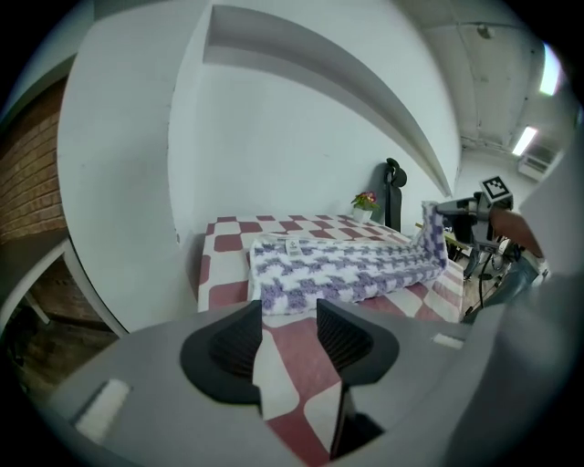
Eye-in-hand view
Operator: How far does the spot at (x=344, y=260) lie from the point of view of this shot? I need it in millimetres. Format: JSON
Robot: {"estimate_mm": 267}
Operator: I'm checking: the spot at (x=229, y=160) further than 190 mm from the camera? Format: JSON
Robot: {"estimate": true}
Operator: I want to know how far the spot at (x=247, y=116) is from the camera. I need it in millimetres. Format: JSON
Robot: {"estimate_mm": 397}
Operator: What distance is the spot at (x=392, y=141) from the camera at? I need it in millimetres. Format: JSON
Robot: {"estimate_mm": 757}
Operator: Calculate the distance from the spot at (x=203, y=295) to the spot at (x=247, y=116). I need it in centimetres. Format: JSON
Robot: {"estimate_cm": 56}
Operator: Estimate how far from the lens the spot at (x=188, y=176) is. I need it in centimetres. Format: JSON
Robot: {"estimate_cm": 39}
